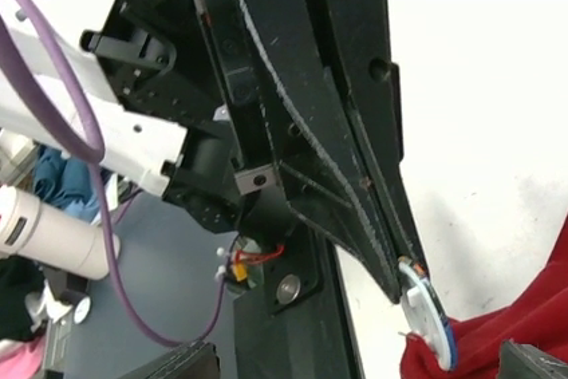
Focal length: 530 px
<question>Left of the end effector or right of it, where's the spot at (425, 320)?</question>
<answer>Right</answer>
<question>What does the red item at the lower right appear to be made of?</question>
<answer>Fabric</answer>
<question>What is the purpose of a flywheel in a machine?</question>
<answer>A flywheel stores rotational energy and helps to keep the machine's speed steady.</answer>
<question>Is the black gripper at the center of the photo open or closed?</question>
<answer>The gripper appears to be closed, with its jaws together at the tip.</answer>
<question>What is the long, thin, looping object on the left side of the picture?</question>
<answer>A purple cable</answer>
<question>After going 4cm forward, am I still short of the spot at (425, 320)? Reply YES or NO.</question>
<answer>NO</answer>
